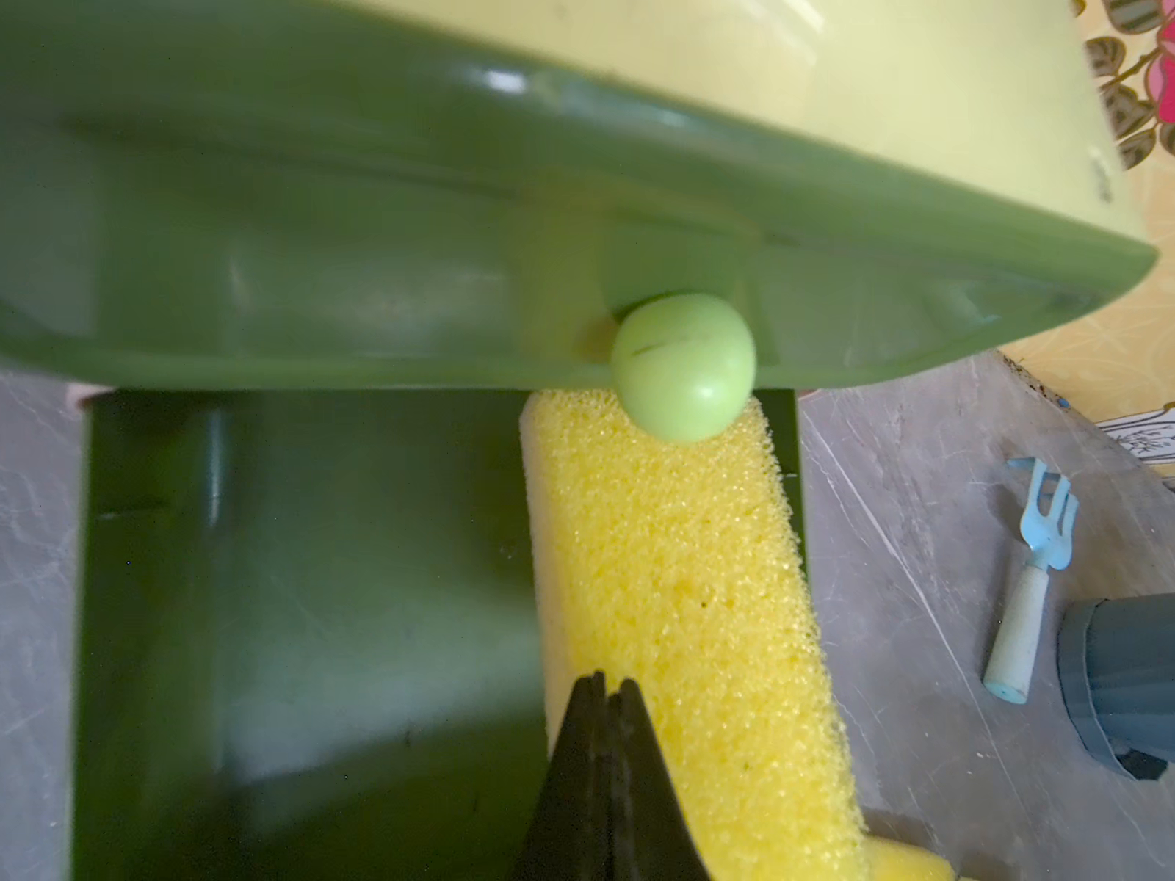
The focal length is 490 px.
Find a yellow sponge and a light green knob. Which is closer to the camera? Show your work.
Yellow sponge: at (669, 579), depth: about 10.0 cm
Light green knob: at (684, 346), depth: about 7.3 cm
Depths: 7.3 < 10.0
Closer: light green knob
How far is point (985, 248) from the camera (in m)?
0.074
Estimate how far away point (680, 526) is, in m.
0.103
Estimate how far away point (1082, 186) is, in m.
0.084
